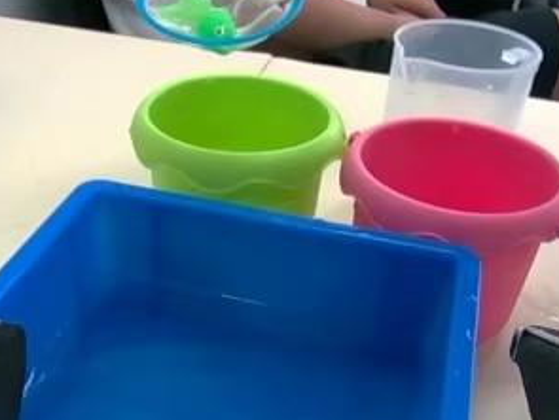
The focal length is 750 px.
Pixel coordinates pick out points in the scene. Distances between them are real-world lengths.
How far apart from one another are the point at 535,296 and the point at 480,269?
137 mm

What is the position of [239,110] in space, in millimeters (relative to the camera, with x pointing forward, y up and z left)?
(446, 57, 24)

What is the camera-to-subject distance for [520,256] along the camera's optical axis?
344 millimetres

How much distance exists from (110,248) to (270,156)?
8.7cm

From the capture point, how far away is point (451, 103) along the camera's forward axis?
450 millimetres

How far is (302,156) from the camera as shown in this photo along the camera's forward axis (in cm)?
36.9

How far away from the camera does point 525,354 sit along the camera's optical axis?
9.4 cm

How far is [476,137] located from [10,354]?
358mm

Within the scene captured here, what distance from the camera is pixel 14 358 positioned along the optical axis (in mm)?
89

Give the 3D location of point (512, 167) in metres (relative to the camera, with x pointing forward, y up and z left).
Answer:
(0.402, 0.021, -0.121)

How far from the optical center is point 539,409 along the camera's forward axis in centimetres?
9.1

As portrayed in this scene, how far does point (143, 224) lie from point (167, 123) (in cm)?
9.2

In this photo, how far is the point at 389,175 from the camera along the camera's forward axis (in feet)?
1.340

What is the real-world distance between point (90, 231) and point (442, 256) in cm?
15.7

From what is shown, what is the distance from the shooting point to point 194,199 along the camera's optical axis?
34.6cm

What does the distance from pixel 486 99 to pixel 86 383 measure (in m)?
0.276

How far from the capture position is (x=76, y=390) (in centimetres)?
31.9

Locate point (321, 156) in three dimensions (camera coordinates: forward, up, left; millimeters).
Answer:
(377, 26, -19)
